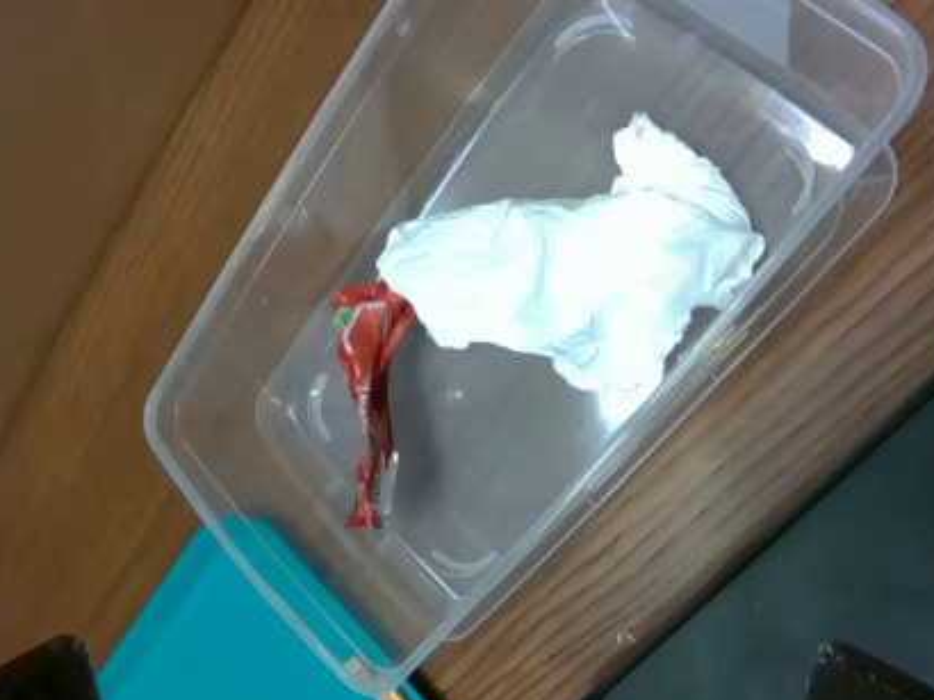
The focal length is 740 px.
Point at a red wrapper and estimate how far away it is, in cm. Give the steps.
Location: (374, 318)
Opposite edges: (373, 286), (373, 527)
Size in pixels = 527 − 286 = 241 px
Actual size ≈ 13.0 cm
Distance from the camera = focal length × actual size ÷ size in pixels = 740 × 13.0 ÷ 241 = 39.9 cm
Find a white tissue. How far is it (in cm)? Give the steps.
Location: (572, 281)
Opposite edges: (447, 347), (743, 209)
Size in pixels = √((743 − 447)² + (347 − 209)²) = 327 px
Actual size ≈ 15.5 cm
Distance from the camera = focal length × actual size ÷ size in pixels = 740 × 15.5 ÷ 327 = 35.1 cm
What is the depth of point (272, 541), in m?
0.453
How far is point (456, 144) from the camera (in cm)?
39.3
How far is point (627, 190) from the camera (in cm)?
32.4
